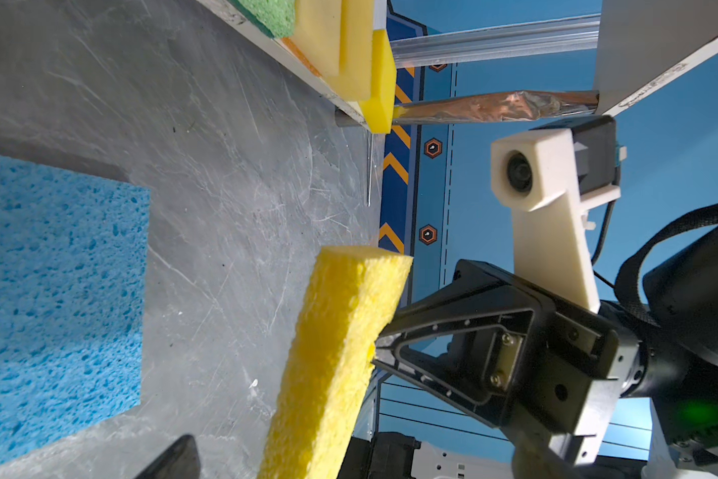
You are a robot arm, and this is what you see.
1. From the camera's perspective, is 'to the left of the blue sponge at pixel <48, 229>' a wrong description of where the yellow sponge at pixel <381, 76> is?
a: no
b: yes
b
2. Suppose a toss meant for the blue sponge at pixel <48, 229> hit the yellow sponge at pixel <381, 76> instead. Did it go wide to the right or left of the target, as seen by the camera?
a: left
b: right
b
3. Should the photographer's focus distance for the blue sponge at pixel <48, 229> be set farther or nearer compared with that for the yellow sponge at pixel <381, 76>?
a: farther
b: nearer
b
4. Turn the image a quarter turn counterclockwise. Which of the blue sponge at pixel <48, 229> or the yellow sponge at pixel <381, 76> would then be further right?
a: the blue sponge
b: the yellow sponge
a
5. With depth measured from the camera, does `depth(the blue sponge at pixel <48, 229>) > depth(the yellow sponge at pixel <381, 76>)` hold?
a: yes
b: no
b
